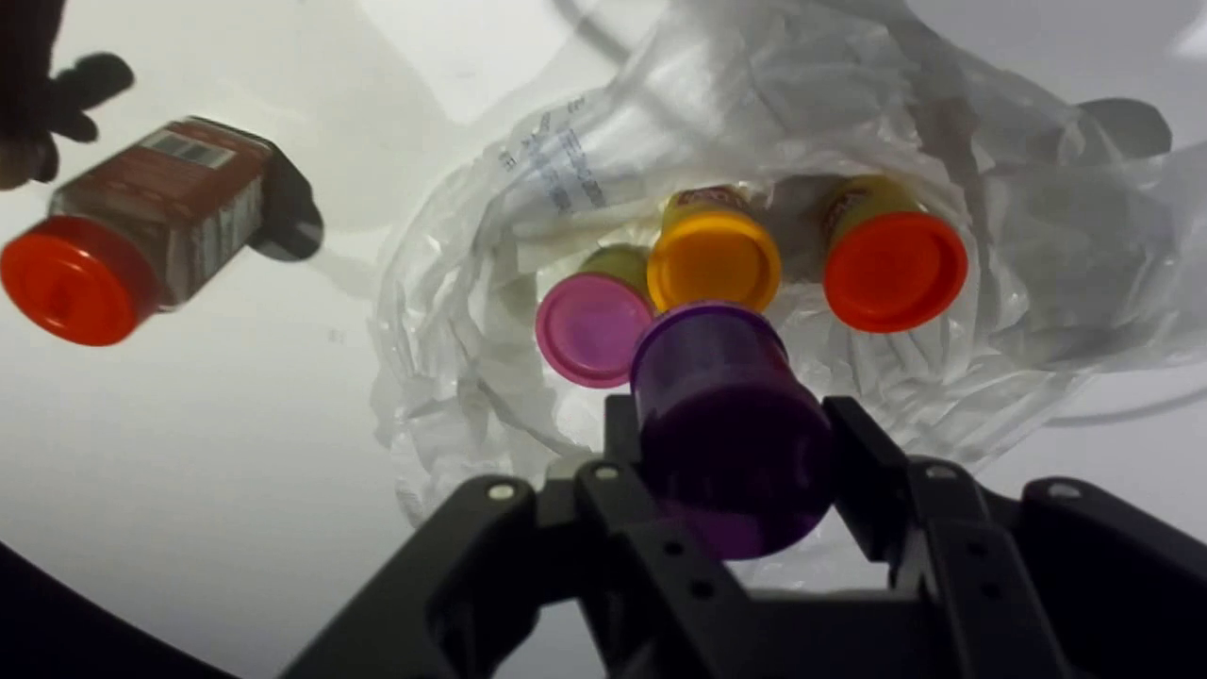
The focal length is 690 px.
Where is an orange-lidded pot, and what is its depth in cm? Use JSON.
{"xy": [714, 260], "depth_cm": 26.3}
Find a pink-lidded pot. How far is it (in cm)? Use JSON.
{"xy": [596, 335], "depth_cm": 28.5}
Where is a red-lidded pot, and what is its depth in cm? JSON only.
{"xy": [896, 274], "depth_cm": 26.1}
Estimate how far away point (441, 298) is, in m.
0.277
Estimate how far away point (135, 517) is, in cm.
48.6
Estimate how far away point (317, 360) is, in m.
0.383
